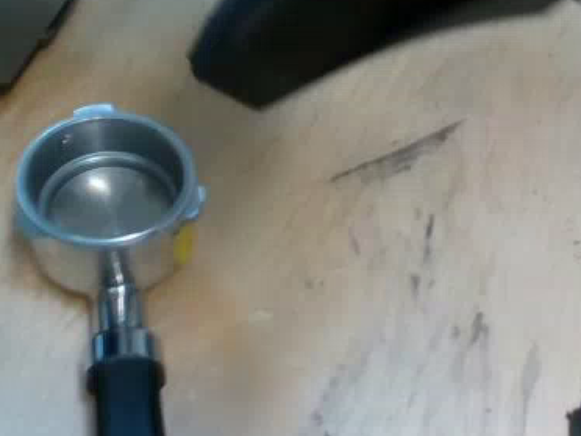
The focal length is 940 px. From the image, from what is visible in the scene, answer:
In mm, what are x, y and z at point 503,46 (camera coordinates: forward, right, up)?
(444, 97, 78)

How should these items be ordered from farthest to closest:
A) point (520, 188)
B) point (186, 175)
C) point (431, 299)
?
1. point (520, 188)
2. point (431, 299)
3. point (186, 175)

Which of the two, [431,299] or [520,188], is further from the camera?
[520,188]

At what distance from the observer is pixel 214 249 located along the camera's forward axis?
35.6 cm

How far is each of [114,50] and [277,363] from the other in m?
0.158

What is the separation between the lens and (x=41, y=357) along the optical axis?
0.320m

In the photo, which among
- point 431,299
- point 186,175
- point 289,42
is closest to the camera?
point 289,42

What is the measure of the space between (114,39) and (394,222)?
143mm

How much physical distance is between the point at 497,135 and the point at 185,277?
15.4cm

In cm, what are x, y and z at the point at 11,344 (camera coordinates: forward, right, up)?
(32.0, -9.5, -4.3)

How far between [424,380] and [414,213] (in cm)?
7.3

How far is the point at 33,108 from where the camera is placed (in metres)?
0.380

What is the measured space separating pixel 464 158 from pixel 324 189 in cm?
6.4

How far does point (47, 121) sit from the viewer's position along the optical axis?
378 mm

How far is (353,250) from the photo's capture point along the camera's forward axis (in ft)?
1.199

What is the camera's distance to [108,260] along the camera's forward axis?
1.006ft

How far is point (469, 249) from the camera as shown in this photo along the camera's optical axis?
0.375m

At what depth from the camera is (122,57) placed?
403mm

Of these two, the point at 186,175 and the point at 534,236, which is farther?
the point at 534,236

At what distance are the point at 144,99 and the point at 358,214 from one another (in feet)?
0.330

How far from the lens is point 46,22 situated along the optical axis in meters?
0.383

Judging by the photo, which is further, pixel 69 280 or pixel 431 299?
pixel 431 299

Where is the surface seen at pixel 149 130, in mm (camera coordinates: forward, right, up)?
(334, -50, 31)
